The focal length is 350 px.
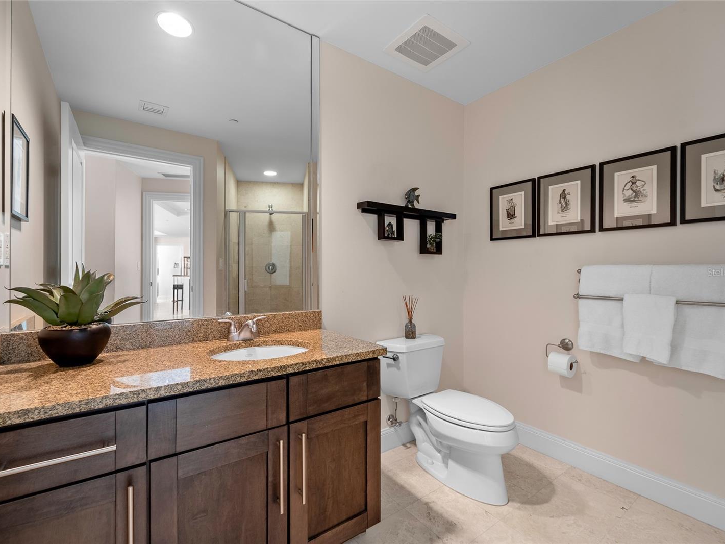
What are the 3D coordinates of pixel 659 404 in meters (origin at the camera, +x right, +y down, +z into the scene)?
(1.52, 0.68, 1.86)

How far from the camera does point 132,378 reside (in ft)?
3.30

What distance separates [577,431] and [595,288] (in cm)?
88

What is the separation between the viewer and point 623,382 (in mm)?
1991

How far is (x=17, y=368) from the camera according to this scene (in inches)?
42.5

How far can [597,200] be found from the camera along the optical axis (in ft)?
6.90

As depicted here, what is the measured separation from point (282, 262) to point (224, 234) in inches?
13.5

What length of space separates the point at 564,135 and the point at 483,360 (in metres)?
1.62

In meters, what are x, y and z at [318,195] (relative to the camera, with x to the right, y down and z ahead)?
(-0.26, -0.45, 2.00)

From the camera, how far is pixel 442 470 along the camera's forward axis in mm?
2007

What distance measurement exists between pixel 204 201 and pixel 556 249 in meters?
2.10

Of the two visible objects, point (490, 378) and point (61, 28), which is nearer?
point (61, 28)

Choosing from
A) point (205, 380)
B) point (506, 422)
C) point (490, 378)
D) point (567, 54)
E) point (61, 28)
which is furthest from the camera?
point (490, 378)

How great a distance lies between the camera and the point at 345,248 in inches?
83.0

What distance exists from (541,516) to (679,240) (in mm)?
1517

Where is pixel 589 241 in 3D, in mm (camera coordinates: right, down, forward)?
(1343, -182, 2137)

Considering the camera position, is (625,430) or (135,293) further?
(625,430)

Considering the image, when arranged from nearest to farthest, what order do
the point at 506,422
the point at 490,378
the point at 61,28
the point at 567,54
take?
the point at 61,28, the point at 506,422, the point at 567,54, the point at 490,378

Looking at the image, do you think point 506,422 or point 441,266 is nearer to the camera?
point 506,422

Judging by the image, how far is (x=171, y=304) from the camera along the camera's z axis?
1.50 m

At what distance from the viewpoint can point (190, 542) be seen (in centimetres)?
100

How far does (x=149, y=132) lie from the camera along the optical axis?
4.78 ft

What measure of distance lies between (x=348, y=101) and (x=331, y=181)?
1.71 ft
